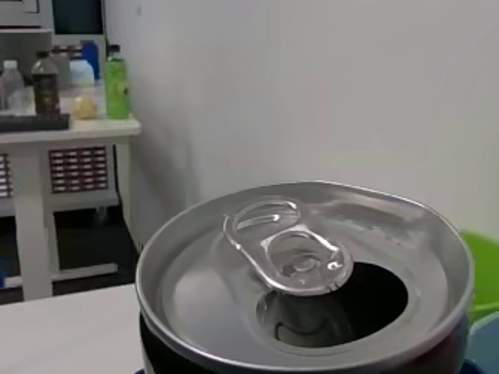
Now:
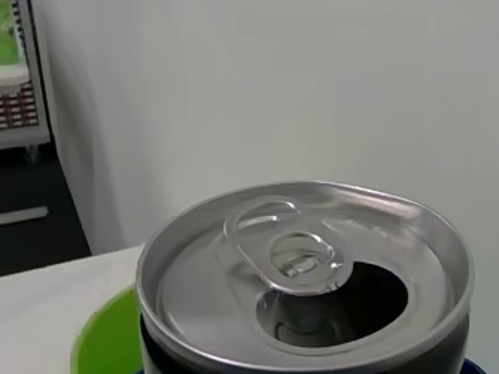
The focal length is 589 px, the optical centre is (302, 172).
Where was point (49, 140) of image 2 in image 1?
[118, 203]
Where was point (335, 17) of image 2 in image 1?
out of view
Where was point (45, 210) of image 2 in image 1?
[114, 267]
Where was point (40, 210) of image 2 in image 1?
[110, 266]
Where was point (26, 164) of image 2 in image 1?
[95, 224]
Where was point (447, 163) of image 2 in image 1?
out of view
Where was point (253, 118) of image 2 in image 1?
[409, 128]
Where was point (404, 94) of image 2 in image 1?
out of view
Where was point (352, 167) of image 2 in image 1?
out of view
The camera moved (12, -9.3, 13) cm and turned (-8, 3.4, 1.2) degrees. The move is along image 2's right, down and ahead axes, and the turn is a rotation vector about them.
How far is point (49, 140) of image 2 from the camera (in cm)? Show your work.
Match in image 1: (118, 203)
Lens distortion: small
Corrected for the turn = (118, 203) rotated by (8, -3.4, -1.2) degrees = (78, 125)
Shift in x = 78 − 49 = 29 px
Pixels from centre = 78 − 302 = -224 px
Depth = (focal length × move right − pixels from centre × move ahead) ÷ shift = (589 × 12 − (-224) × 13) ÷ 29 = (7068 − (-2912)) ÷ 29 = 9980 ÷ 29 = 344.1 cm
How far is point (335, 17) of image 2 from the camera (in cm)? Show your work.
Match in image 1: out of view, so can't triangulate
Estimated depth ≈ 36.0 cm
